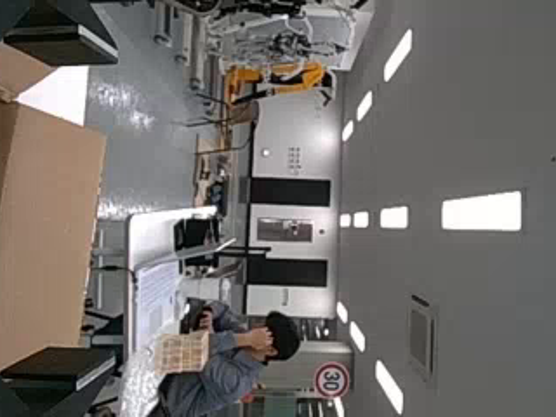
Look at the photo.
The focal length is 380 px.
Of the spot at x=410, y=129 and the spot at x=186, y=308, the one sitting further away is the spot at x=410, y=129.
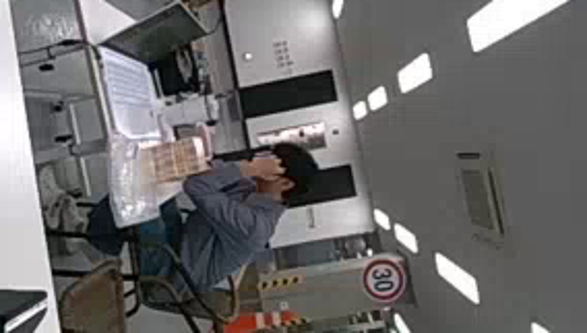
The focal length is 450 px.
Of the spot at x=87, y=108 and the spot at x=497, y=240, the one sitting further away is the spot at x=497, y=240.
